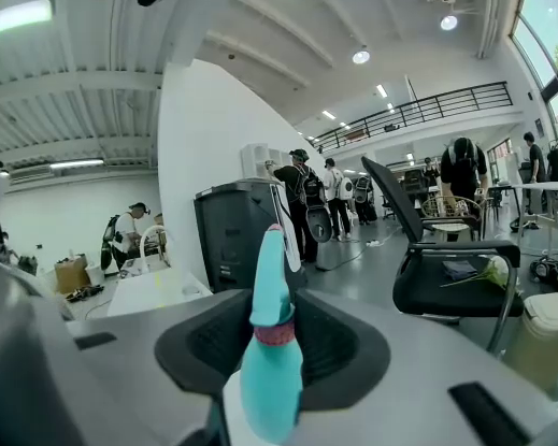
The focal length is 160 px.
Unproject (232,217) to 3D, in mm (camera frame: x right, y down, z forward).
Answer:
(-311, -35, 1069)

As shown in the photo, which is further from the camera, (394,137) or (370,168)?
(394,137)

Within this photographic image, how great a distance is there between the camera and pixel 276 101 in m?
5.704

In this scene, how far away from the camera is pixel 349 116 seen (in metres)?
5.857

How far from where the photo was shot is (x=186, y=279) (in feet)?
2.617

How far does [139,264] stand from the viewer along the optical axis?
1.231 meters

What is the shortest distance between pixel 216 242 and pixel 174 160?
75.2 cm

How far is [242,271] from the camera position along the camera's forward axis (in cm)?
106.5

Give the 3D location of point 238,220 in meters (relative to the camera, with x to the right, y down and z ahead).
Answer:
(-0.269, -0.013, 1.051)

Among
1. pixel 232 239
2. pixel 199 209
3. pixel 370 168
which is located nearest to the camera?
pixel 370 168

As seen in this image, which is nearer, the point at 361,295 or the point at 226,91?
the point at 361,295

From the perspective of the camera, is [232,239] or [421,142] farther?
[421,142]

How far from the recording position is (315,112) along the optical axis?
5575 millimetres

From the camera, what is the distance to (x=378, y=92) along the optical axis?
4.579 metres

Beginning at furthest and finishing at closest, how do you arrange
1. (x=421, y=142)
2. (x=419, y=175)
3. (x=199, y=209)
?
(x=421, y=142), (x=419, y=175), (x=199, y=209)

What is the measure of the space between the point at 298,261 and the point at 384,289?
81.5cm

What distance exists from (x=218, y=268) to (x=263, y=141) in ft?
8.174

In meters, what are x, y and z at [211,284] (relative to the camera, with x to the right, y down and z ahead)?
(-0.582, 0.533, 1.305)

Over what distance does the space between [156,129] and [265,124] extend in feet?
6.447

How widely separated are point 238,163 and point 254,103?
4.673 feet

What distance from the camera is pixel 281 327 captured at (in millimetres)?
95

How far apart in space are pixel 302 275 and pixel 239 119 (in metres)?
2.574

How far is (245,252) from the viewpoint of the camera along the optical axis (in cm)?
104.6
